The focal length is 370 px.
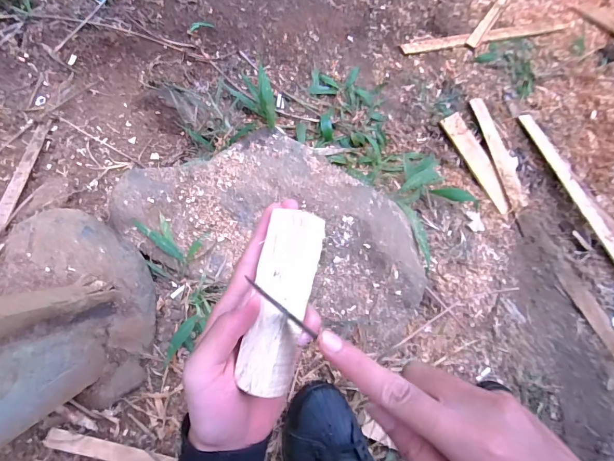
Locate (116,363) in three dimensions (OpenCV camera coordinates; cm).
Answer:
(-21.5, 14.9, 40.4)

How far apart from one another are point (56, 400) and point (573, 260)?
2.850 ft

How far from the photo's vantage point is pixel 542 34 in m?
0.923

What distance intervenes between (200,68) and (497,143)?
0.613 metres

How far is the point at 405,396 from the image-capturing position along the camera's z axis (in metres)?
0.205

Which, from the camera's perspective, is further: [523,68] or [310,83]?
[523,68]

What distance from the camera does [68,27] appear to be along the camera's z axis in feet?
2.018

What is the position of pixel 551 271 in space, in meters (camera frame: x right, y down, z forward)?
(0.464, 0.076, 0.781)

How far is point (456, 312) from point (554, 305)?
0.235 meters

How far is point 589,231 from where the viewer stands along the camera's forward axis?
80.3 cm

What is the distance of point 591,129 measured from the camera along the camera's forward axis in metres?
0.855

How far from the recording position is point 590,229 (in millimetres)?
801

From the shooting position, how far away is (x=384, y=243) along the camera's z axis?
0.516 m

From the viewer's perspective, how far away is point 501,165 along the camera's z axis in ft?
2.635

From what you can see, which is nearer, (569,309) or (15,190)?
(15,190)

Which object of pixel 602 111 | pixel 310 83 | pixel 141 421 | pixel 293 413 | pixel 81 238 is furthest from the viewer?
pixel 602 111

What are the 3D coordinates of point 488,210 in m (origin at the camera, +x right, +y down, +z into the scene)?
(0.350, -0.040, 0.780)

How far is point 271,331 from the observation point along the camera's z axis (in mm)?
232

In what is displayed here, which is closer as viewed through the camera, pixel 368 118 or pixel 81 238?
pixel 81 238

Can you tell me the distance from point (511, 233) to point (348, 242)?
1.430 feet

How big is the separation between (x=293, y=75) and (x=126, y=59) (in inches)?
12.48

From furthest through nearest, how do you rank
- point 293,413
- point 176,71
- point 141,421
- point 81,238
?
point 176,71 → point 293,413 → point 141,421 → point 81,238

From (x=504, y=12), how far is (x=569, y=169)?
0.413m
